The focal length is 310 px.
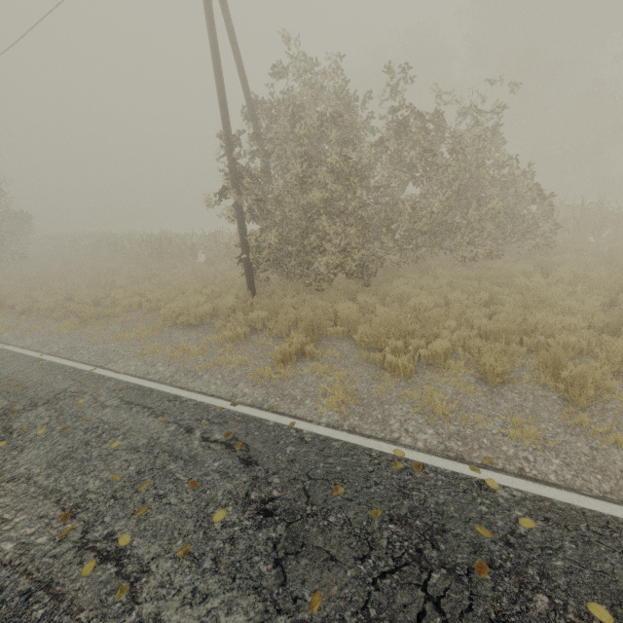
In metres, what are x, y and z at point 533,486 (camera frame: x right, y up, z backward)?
(2.53, -1.99, -3.54)

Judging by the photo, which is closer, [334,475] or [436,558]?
[436,558]

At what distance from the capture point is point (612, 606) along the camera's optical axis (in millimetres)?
2490

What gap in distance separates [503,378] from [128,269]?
18658mm

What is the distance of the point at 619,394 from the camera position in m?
4.93

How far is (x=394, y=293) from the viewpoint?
9.28 meters

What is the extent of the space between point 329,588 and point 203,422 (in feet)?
9.96

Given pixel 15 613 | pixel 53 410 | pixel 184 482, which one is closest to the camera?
pixel 15 613

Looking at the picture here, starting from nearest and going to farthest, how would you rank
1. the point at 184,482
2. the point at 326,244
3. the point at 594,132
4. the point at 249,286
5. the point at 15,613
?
the point at 15,613
the point at 184,482
the point at 326,244
the point at 249,286
the point at 594,132

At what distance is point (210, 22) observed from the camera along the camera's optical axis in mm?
8164

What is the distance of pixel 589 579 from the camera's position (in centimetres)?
267

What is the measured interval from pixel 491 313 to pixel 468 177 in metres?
5.06

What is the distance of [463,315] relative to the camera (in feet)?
25.1

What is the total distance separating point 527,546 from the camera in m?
2.95

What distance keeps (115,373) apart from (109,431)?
228cm

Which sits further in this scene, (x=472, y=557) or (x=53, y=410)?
(x=53, y=410)

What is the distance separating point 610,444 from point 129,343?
10260mm

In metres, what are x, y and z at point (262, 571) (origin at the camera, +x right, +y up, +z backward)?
(-0.47, -2.47, -2.95)

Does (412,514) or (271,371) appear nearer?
(412,514)

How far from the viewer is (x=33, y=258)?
87.4ft

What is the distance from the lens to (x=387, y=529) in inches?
127

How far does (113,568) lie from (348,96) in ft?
41.2
